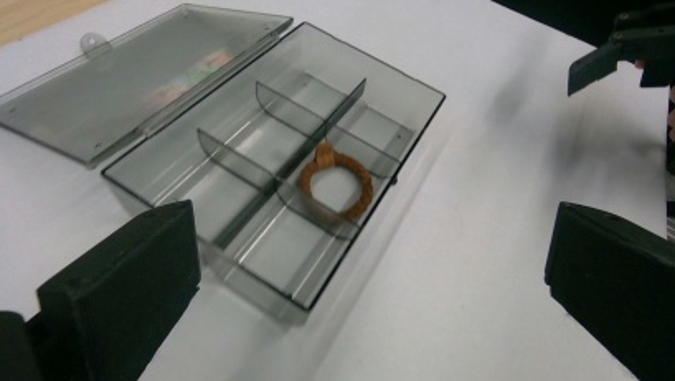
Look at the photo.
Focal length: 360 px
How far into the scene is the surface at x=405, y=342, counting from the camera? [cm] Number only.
19.6
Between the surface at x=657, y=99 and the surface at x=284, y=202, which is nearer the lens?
surface at x=284, y=202
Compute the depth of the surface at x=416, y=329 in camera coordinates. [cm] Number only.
20.2
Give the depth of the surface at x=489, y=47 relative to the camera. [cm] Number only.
37.9
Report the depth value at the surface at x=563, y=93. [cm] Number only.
35.8
